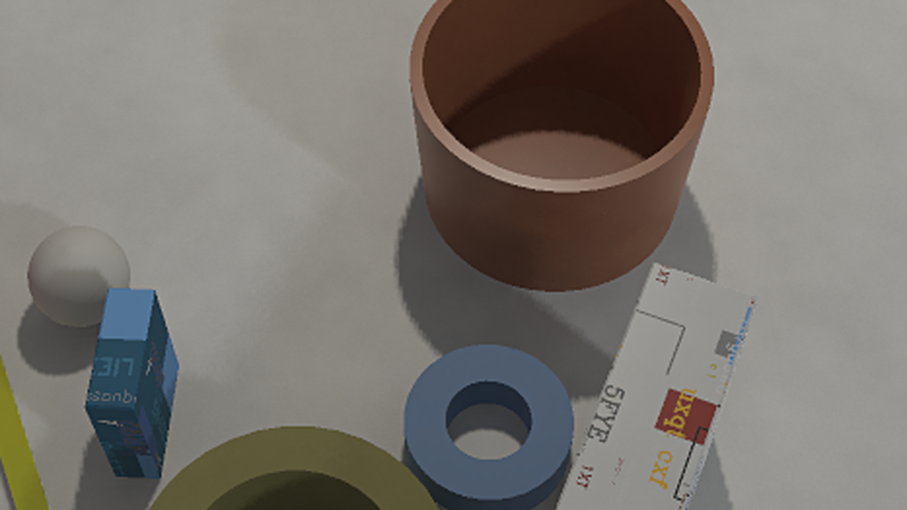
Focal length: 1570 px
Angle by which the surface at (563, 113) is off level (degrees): 0
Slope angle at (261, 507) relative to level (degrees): 90
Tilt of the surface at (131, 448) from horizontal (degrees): 90
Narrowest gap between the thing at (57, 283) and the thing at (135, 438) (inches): 0.6
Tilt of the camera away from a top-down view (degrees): 31
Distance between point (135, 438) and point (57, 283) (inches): 2.9
